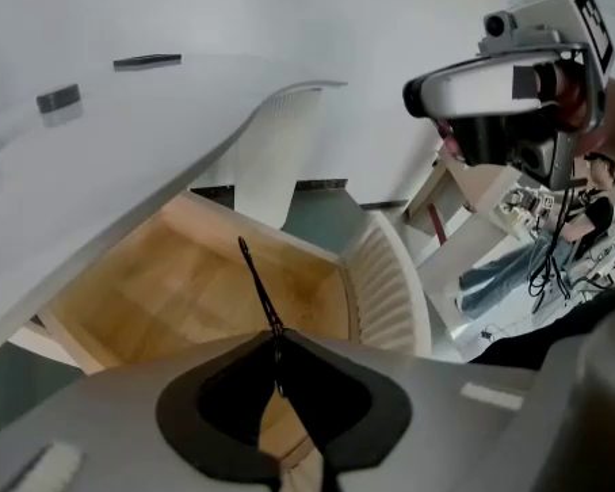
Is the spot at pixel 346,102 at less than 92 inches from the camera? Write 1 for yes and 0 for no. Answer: 1
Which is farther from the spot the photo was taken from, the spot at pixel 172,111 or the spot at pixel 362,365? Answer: spot at pixel 172,111
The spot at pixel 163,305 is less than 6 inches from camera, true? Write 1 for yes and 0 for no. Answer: 0
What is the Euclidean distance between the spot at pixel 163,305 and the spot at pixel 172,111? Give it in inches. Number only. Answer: 9.8
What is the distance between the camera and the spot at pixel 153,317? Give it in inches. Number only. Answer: 8.9
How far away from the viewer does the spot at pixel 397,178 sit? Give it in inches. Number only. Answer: 72.6
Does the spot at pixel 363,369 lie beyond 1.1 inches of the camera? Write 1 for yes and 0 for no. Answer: 1
